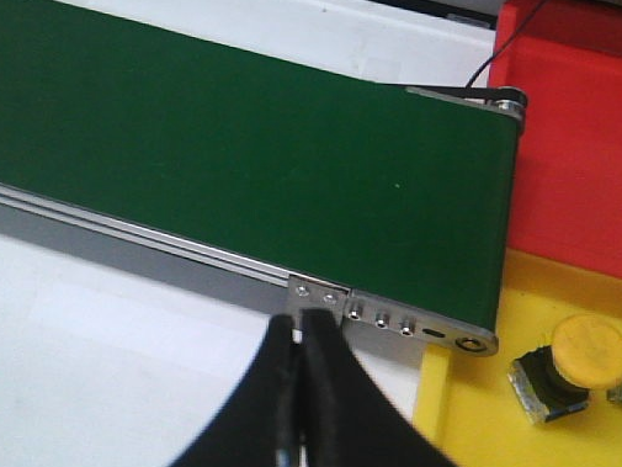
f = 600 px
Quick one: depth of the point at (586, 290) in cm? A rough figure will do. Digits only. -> 39
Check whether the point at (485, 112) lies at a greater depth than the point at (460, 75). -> No
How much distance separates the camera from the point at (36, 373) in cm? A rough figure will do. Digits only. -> 36
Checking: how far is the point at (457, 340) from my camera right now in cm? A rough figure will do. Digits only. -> 33
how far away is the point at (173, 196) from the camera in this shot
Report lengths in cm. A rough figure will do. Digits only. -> 34
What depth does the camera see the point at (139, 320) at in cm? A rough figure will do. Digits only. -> 38
